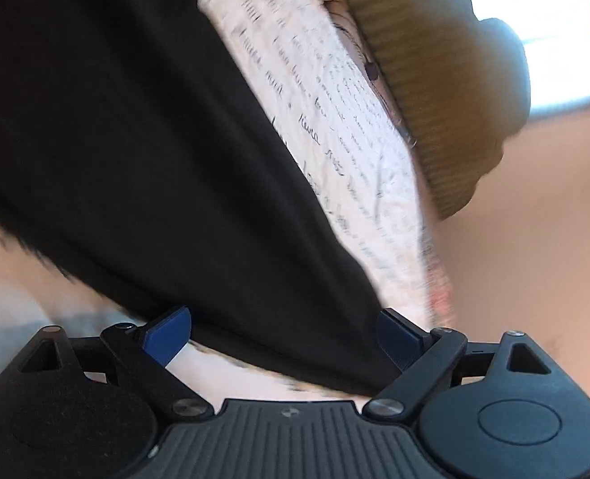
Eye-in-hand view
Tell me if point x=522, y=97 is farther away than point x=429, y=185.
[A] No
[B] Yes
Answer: A
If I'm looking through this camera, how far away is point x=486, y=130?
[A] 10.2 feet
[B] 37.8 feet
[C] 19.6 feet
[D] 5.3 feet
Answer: D
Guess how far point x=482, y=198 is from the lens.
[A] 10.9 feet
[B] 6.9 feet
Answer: B
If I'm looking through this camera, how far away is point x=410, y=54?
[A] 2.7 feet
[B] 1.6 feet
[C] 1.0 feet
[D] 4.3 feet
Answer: D
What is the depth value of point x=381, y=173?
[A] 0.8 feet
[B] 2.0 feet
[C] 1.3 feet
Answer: B
